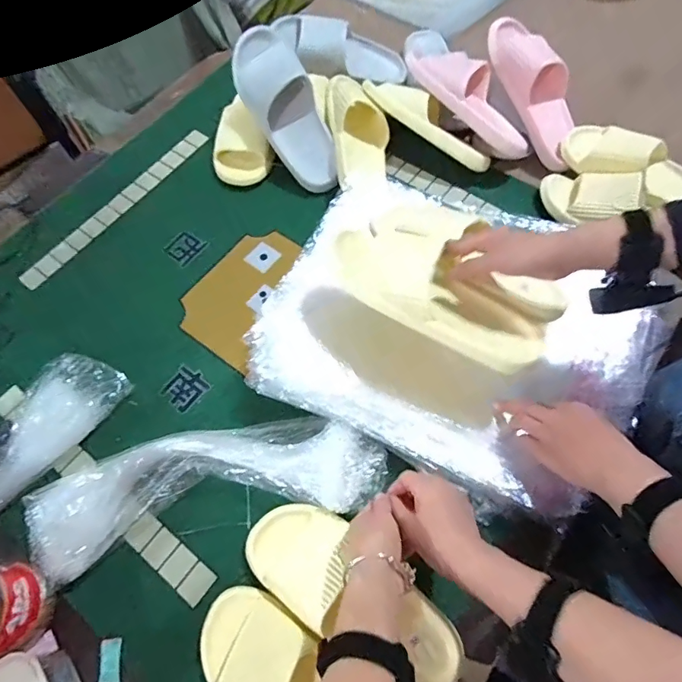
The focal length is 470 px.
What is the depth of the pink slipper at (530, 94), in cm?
76.5
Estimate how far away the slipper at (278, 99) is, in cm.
74.8
